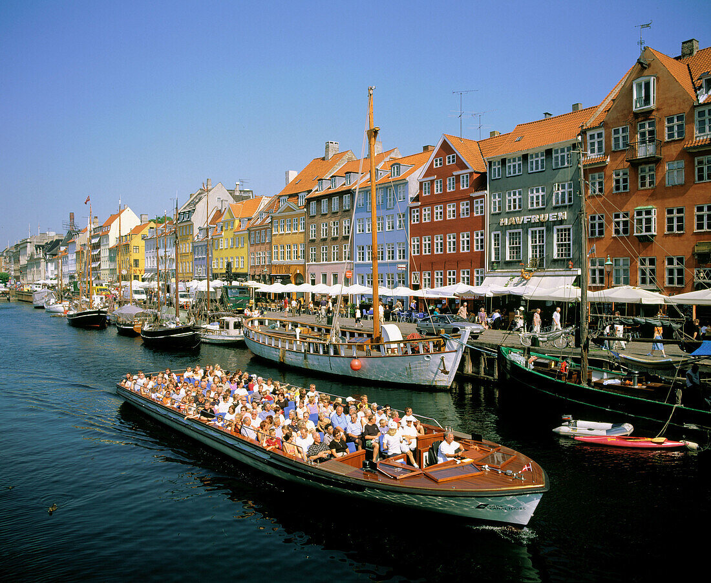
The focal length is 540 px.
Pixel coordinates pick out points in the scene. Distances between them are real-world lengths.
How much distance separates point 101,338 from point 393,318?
28299mm

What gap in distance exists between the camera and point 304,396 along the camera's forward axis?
18.9 m

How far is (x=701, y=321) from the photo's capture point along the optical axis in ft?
98.8

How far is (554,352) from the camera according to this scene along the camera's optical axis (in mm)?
27188

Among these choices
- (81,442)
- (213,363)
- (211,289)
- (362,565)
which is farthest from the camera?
(211,289)

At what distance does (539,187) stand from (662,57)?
1062cm

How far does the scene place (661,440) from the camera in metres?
18.3

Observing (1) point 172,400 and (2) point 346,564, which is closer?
(2) point 346,564

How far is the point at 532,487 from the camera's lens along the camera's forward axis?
1139 cm

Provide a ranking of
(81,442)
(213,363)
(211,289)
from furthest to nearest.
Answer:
1. (211,289)
2. (213,363)
3. (81,442)

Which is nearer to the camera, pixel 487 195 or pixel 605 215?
pixel 605 215

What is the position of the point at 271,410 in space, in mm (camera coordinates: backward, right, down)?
(-18031, -2783, 3954)

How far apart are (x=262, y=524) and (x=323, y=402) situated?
5029 mm

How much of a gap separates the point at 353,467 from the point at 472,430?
851 centimetres

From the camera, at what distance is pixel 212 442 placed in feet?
58.6

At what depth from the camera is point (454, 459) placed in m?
13.3

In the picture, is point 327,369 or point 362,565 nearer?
point 362,565

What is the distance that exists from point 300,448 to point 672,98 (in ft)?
103

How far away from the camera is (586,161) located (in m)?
36.2

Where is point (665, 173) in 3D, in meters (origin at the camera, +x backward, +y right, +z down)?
(-32.69, 18.68, -7.13)

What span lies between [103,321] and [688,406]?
5964 cm

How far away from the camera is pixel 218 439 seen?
17.5 metres

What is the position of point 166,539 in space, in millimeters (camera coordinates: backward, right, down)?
(-12742, -4441, 5831)
